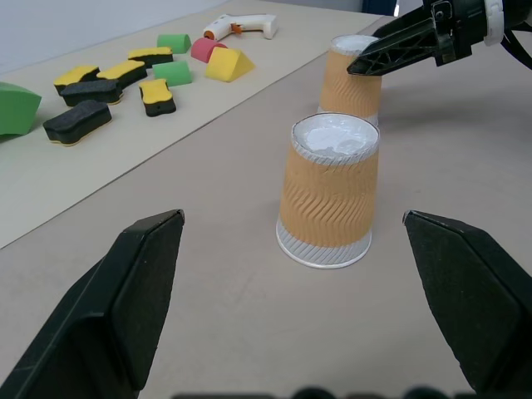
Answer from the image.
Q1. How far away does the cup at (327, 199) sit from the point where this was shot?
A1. 18.7cm

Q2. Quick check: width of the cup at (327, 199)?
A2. 5.7cm

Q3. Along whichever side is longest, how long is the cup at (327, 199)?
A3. 10.1cm

